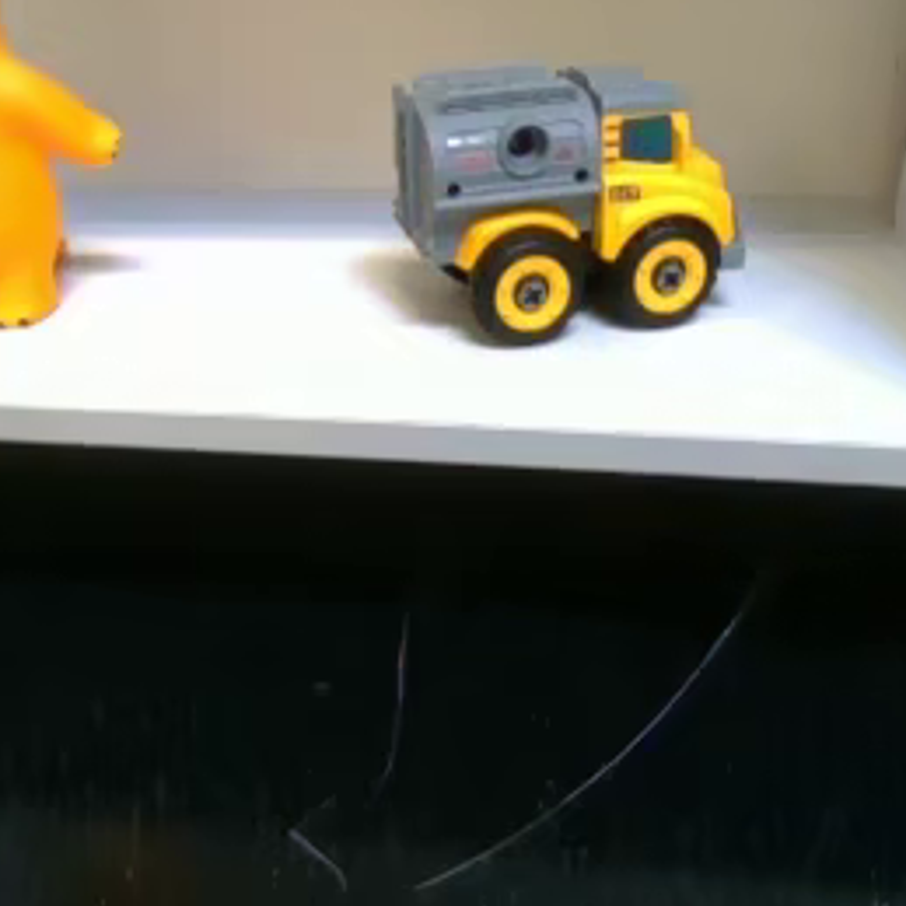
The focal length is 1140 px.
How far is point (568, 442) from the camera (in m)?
0.296
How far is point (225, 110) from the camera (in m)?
0.457
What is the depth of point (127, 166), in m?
0.479
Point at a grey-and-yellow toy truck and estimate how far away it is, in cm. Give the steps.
Location: (554, 169)
Edges: (550, 70), (580, 306)
Size in pixels = √((580 - 550)² + (306 - 70)²) = 238 px
Actual size ≈ 6.6 cm
Depth = focal length · actual size / size in pixels = 1140 · 6.6 / 238 = 31.6 cm
